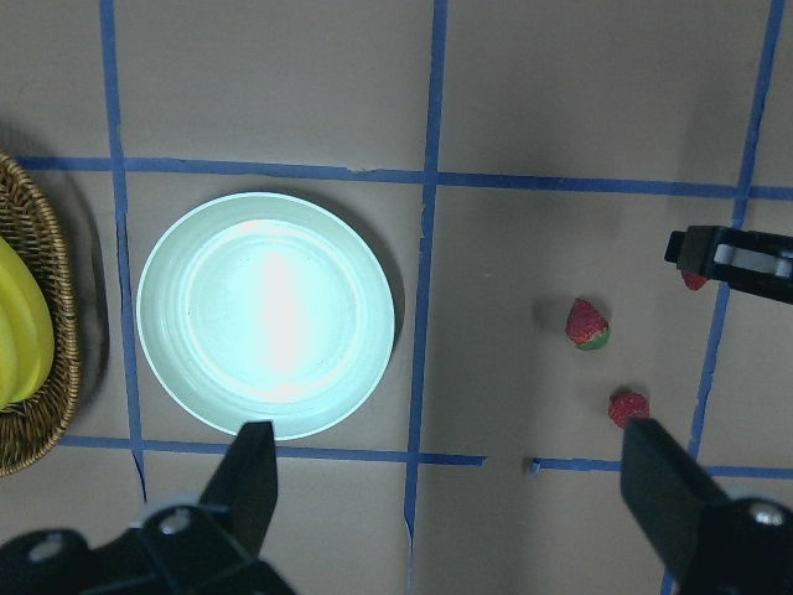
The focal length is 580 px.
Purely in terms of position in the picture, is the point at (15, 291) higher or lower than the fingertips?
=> higher
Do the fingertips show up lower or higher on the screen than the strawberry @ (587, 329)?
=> lower
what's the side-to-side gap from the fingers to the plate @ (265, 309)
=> left: 0.130 meters
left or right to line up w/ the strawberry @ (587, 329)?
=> right
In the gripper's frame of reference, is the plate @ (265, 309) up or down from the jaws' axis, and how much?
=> down: 0.035 meters
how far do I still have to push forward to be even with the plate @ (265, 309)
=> ~0.298 meters
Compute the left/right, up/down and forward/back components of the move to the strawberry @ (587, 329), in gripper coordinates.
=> right: 0.120 meters; down: 0.045 meters; forward: 0.280 meters
